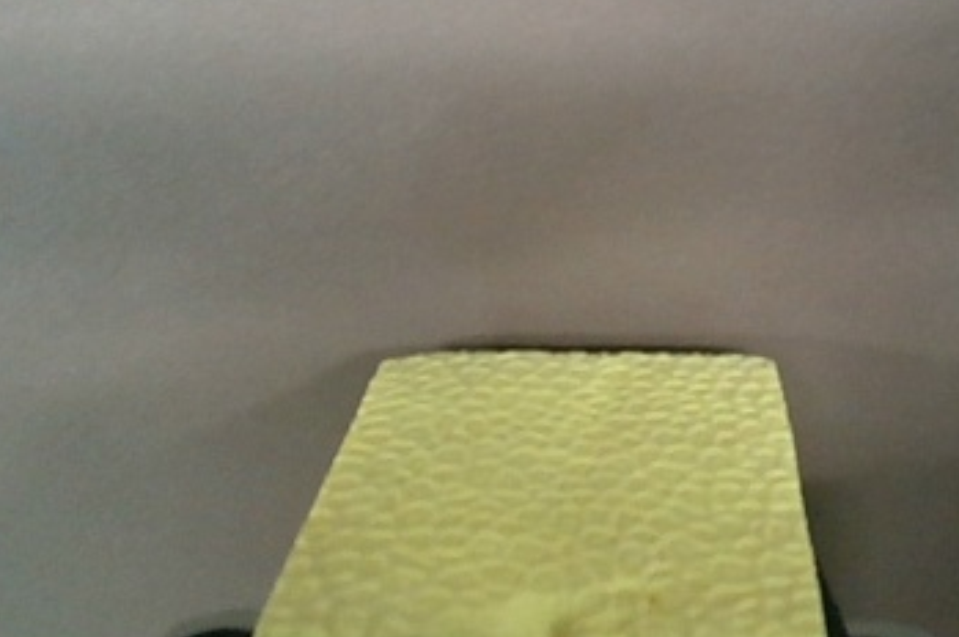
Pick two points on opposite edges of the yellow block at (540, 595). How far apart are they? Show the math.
True size ~ 5.7 cm
Edges: (273, 595), (817, 595)
Size in pixels = 817 - 273 = 544 px
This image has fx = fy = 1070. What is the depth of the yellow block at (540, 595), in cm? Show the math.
Depth = focal length * true size / size in pixels = 1070 * 5.7 / 544 = 11.2 cm
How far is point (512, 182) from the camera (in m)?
0.16
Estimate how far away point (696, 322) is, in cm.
16.4
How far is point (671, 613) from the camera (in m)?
0.11
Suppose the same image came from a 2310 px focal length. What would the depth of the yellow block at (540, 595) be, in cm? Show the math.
Depth = focal length * true size / size in pixels = 2310 * 5.7 / 544 = 24.2 cm
